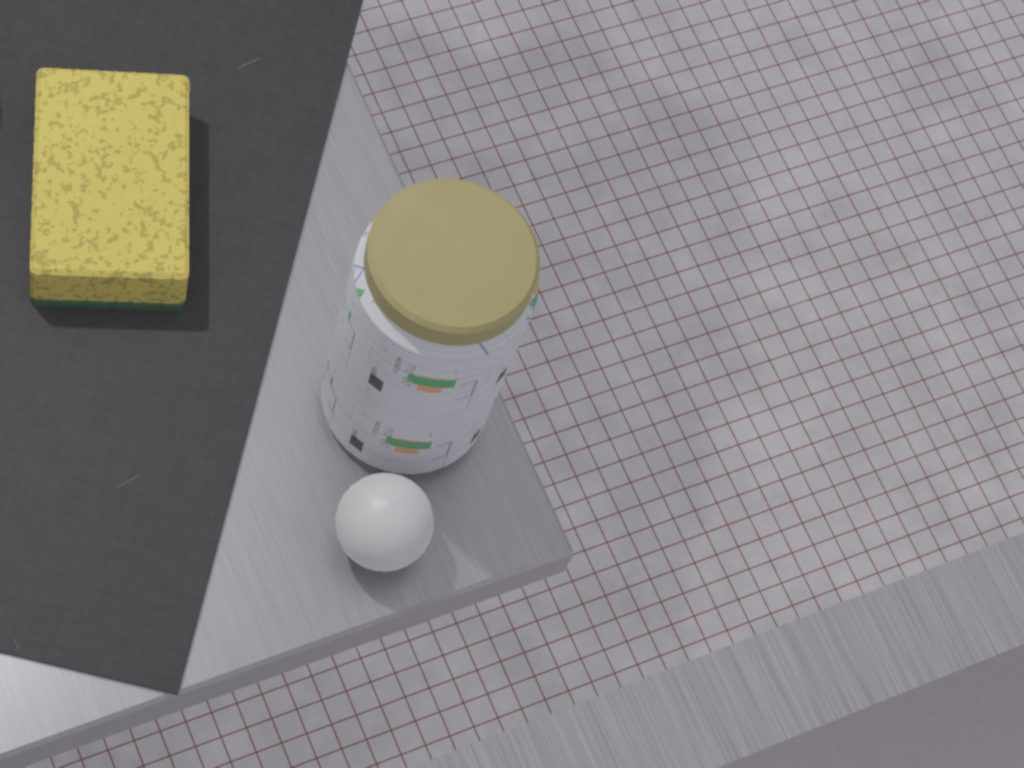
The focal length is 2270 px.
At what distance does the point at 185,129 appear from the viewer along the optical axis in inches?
40.84

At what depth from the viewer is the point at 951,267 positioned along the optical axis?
2.113m

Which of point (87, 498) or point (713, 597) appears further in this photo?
point (713, 597)

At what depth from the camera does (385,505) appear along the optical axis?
3.184 ft

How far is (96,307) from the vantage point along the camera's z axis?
1027mm

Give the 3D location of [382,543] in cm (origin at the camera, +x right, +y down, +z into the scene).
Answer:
(-5.5, 6.8, 97.0)

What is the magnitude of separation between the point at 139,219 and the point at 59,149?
0.163 ft

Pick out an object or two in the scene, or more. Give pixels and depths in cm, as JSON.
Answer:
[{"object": "jar", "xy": [429, 324], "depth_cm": 89.6}, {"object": "sponge", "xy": [110, 190], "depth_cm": 101.7}]

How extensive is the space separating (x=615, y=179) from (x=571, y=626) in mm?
437

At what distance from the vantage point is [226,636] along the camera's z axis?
977mm

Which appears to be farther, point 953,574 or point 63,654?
point 63,654

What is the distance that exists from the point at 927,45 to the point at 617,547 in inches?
24.96

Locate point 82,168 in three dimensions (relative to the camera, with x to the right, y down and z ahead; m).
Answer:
(-0.193, -0.097, 1.019)

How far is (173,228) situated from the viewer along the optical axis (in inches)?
39.95

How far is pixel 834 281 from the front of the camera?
2083 millimetres

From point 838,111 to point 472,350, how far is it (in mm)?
1316

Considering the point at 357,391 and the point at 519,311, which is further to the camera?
the point at 357,391

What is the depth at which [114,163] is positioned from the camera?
1.023 metres
